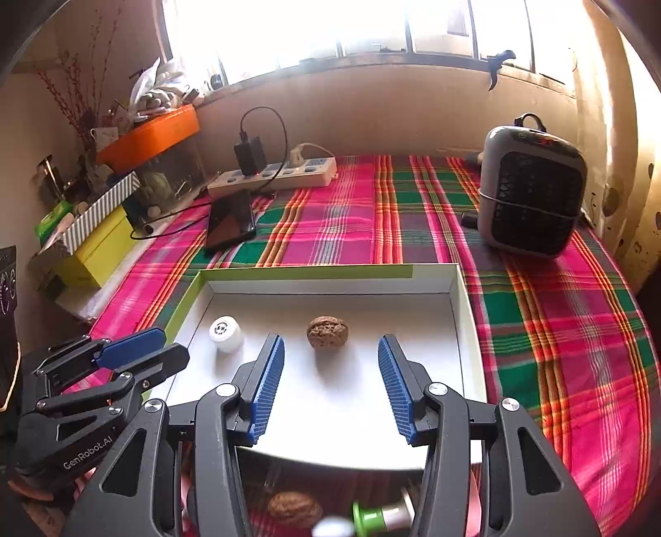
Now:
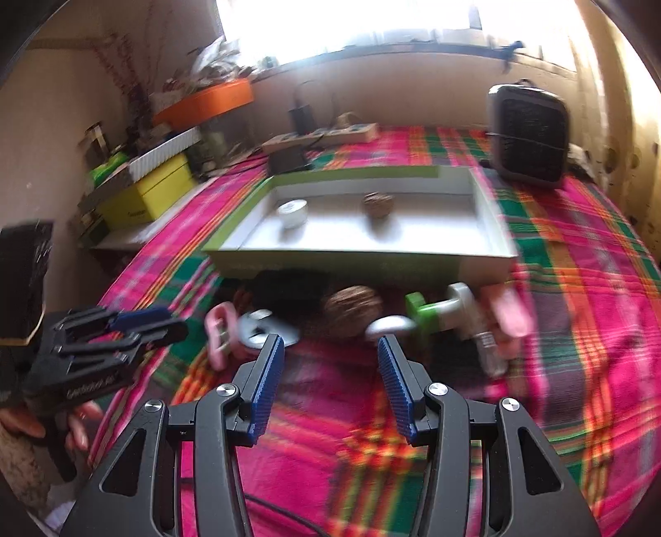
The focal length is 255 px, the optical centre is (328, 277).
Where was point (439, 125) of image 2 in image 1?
[412, 151]
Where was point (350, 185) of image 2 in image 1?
[297, 285]
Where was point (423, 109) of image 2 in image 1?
[392, 133]
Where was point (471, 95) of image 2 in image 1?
[450, 115]
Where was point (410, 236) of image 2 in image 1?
[368, 379]
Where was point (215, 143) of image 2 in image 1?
[159, 185]
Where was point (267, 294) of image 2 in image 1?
hidden
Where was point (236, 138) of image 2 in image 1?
[181, 176]
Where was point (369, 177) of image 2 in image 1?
[320, 278]
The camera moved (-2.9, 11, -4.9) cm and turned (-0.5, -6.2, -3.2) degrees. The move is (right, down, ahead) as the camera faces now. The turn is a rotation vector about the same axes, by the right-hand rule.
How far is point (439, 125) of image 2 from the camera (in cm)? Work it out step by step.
Match in image 1: (412, 151)
Lens distortion: too large to triangulate
Depth by eye ≈ 49.0 cm
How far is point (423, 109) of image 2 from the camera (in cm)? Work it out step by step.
Match in image 1: (392, 133)
Lens distortion: too large to triangulate
Depth by eye ≈ 48.0 cm
